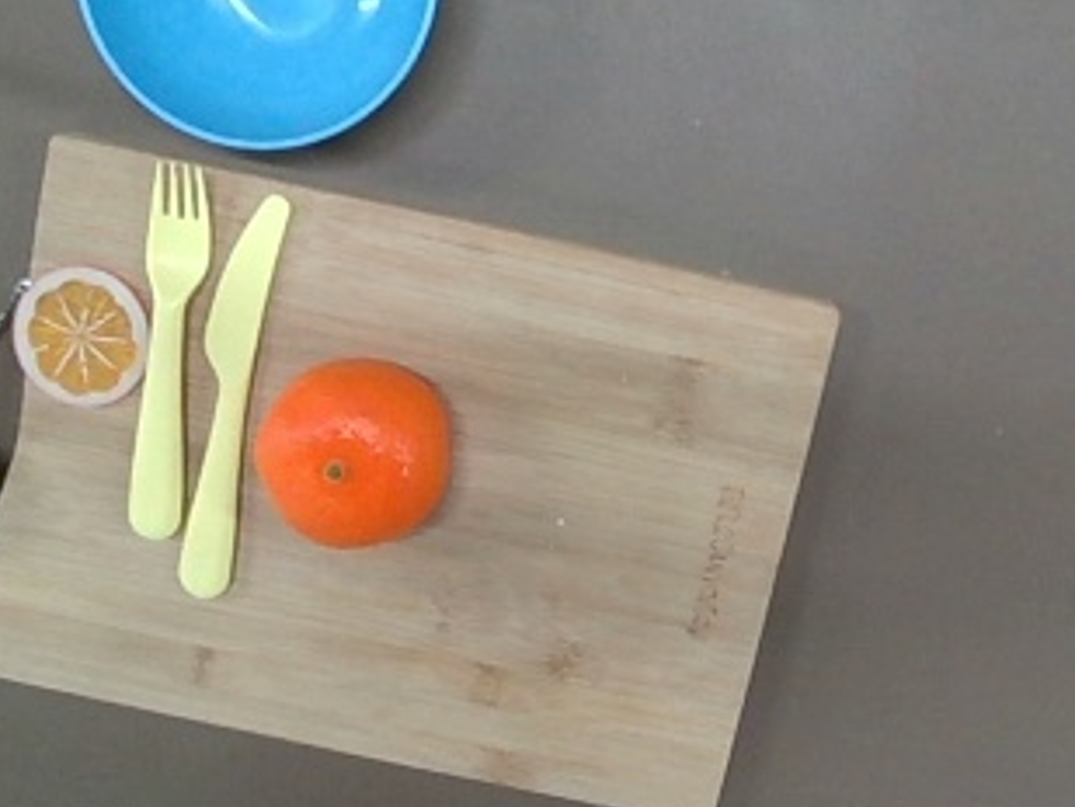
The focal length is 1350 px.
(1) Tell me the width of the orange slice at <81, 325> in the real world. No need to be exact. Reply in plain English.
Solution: 2 inches wide.
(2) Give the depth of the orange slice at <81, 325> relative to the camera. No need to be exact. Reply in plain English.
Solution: Approximately 22 inches.
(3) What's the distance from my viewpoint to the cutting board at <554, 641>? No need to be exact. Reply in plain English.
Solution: The cutting board at <554, 641> sits about 23 inches away.
